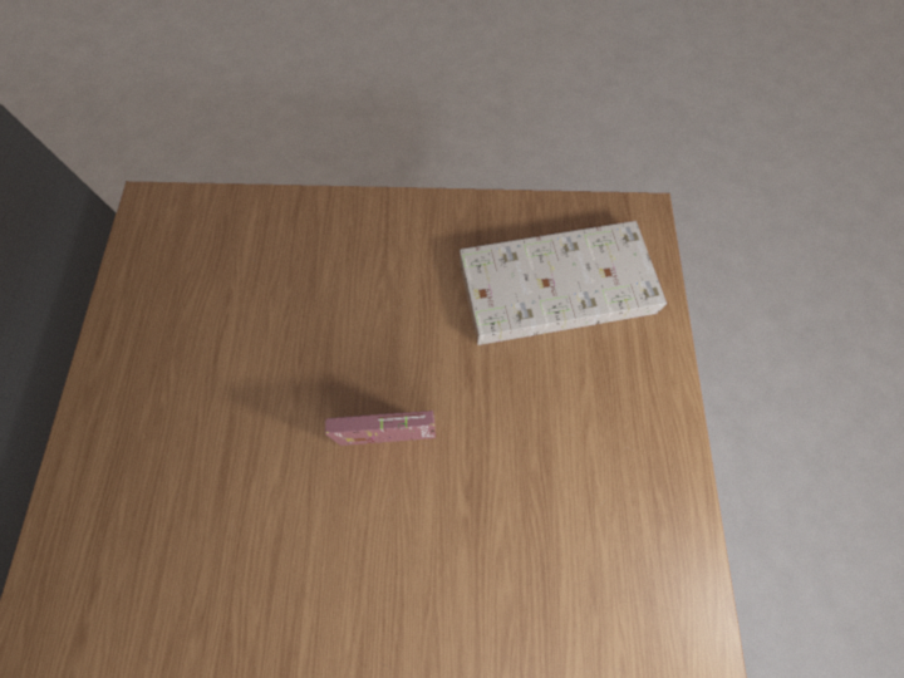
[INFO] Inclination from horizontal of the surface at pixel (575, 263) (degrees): 0 deg
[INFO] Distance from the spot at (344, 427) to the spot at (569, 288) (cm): 35 centimetres
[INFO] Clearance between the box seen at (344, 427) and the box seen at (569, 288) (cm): 12 centimetres
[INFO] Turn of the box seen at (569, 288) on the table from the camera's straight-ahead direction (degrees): 78 deg
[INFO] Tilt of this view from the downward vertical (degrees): 20 deg
